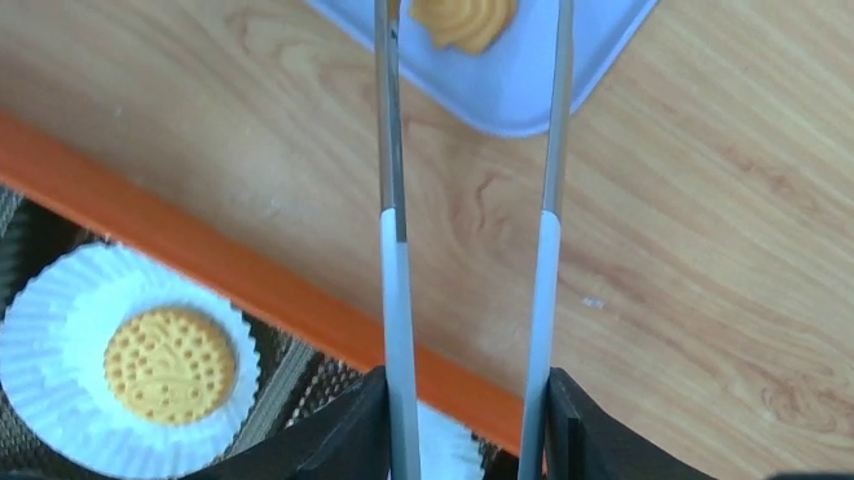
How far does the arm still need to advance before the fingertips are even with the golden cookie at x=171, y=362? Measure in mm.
About 44 mm, forward only.
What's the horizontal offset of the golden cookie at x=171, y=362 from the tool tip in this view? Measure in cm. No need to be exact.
Just about 12 cm to the left.
